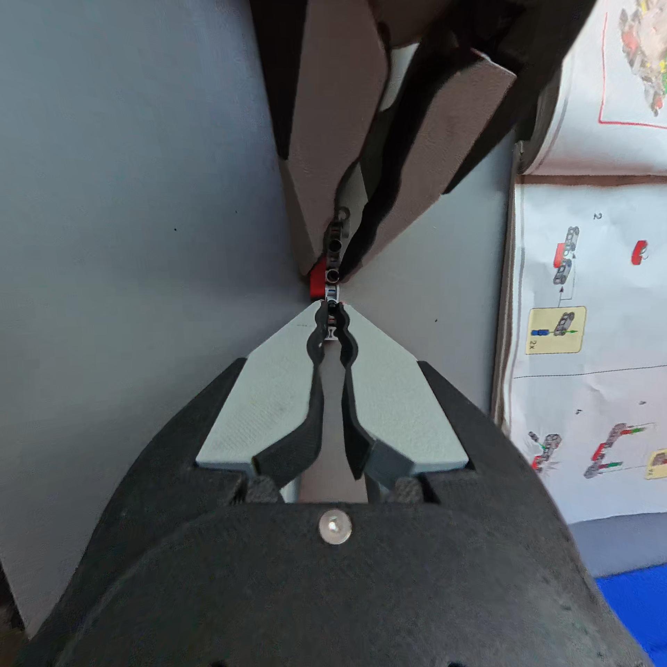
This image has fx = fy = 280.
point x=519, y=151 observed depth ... 15.7 cm
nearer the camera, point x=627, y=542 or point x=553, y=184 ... point x=553, y=184
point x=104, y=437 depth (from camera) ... 16.0 cm
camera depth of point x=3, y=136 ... 12.6 cm
